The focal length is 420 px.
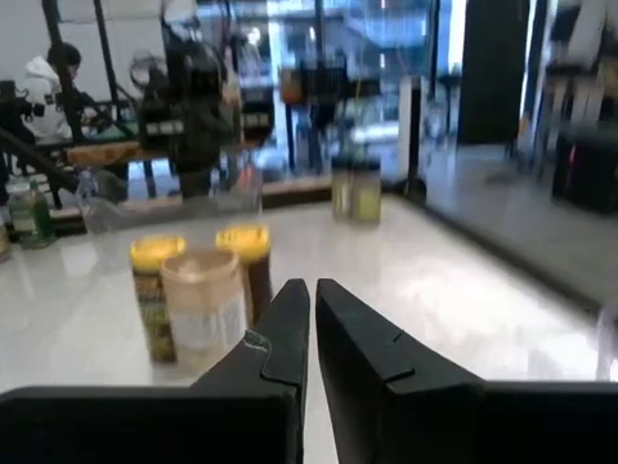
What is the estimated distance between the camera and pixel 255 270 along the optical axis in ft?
1.15

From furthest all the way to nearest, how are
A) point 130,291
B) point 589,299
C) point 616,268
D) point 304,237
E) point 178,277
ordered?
point 616,268
point 304,237
point 130,291
point 589,299
point 178,277

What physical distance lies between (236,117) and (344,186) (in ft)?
0.67

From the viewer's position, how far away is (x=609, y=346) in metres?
0.39

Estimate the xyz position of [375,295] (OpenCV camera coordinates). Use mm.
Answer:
(73, 71, 476)

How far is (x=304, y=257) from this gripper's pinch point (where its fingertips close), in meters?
0.47

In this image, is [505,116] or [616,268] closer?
[616,268]

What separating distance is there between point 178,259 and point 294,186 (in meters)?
0.52

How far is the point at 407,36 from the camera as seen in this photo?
4067 mm

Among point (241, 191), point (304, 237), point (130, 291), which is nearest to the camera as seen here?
point (130, 291)

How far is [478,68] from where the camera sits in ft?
12.60

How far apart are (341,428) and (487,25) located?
4358 millimetres

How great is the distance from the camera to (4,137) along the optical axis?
627 mm

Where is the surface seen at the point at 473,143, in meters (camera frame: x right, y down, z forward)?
(1.553, -0.841, 4.097)

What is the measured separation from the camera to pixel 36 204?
63.1 cm

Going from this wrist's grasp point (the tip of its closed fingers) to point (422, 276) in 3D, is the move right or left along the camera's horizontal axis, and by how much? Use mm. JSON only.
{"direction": "right", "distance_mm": 133}

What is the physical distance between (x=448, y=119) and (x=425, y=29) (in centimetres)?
89.4

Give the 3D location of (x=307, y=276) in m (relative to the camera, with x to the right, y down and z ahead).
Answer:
(-0.003, 0.055, 0.523)

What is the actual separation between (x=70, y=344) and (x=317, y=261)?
1.002ft

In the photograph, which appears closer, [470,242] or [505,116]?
[470,242]

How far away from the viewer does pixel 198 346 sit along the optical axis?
11.93 inches

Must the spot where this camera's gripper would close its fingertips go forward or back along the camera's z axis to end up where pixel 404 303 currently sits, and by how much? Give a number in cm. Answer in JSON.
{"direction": "forward", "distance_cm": 35.2}

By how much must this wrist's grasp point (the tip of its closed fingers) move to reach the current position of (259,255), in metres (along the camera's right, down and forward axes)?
(-0.045, 0.002, 0.239)

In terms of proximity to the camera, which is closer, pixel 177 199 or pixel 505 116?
pixel 177 199

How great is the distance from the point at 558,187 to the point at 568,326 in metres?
3.35

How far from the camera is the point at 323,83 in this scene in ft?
12.39

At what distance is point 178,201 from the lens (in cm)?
55.1
